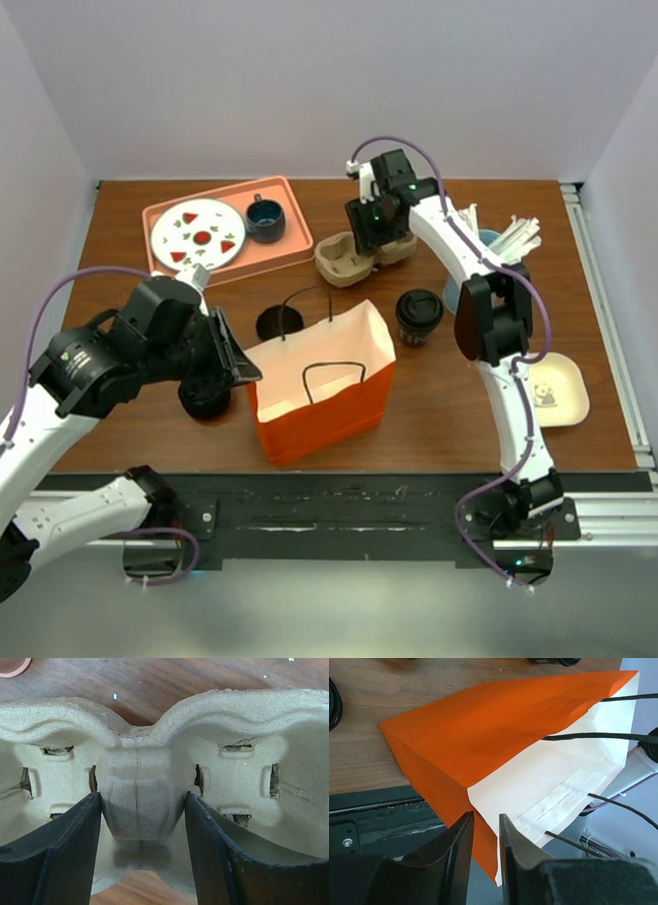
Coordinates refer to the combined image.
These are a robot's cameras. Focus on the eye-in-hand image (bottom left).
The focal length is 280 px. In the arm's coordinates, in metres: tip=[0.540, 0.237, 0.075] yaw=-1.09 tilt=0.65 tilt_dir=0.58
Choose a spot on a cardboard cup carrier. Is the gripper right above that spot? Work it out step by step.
Cardboard cup carrier: at (140, 766)
Going straight down, the gripper lands at: (142, 797)
Gap right in the picture ≈ 0.001 m
Gap up in the picture ≈ 0.021 m
Picture right, in the arm's axes = (cos(yaw), sin(yaw)) = (cos(-1.09), sin(-1.09)) = (0.462, -0.887)
Picture up, in the arm's axes = (-sin(yaw), cos(yaw)) = (0.887, 0.462)
Move = gap right × picture right + gap up × picture up = 0.001 × (0.462, -0.887) + 0.021 × (0.887, 0.462) = (0.019, 0.009) m
Goal = tip + move = (0.540, 0.237) + (0.019, 0.009) = (0.559, 0.246) m
Length of the move = √(0.019² + 0.009²) = 0.021 m
Lined up (within 0.02 m)? 0.021 ≥ 0.02, so no
